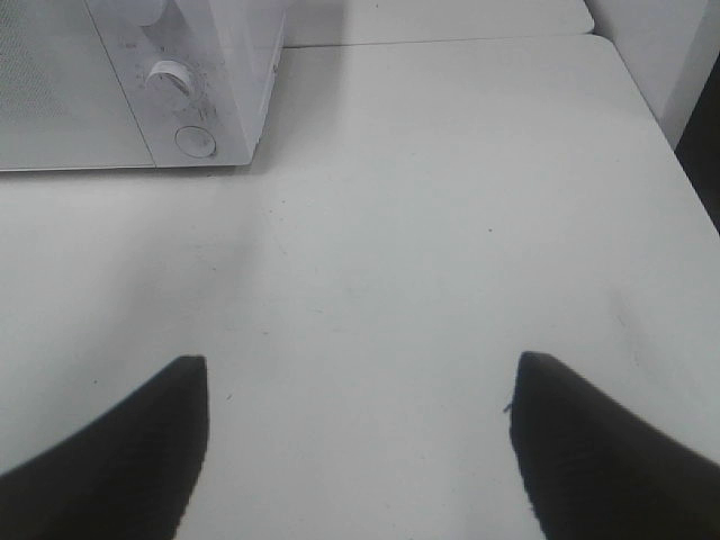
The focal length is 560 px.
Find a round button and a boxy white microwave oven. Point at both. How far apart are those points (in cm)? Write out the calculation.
Round button: at (194, 140), depth ~ 51.2 cm
Boxy white microwave oven: at (114, 83), depth ~ 47.1 cm
Difference across the image ~ 6.6 cm
Depth difference = 51.2 - 47.1 = 4.1 cm
Straight-line distance = sqrt(difference across the image**2 + depth difference**2) = sqrt(6.6**2 + 4.1**2) = 7.8 cm
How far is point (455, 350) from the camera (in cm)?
40.5
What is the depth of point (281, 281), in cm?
45.7
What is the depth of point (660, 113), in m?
0.567
